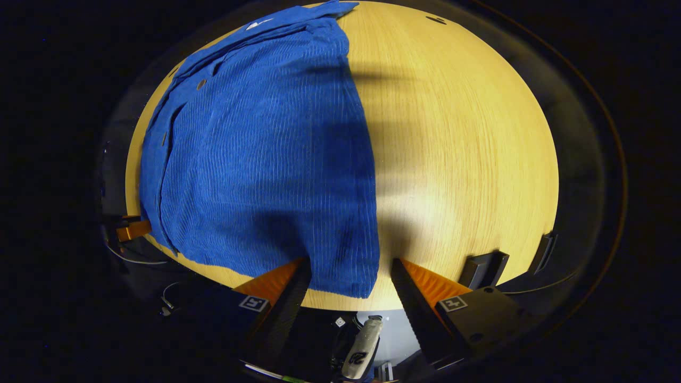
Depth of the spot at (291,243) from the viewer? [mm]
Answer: 134 mm
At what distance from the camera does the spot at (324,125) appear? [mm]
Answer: 124 mm
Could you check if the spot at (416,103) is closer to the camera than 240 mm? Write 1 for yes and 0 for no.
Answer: 1
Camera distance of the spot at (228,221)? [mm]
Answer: 137 mm
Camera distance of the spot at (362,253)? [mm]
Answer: 131 mm
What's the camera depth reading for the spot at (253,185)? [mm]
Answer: 130 mm
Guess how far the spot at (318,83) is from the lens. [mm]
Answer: 120 mm
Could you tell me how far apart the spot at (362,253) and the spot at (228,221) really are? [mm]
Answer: 128 mm
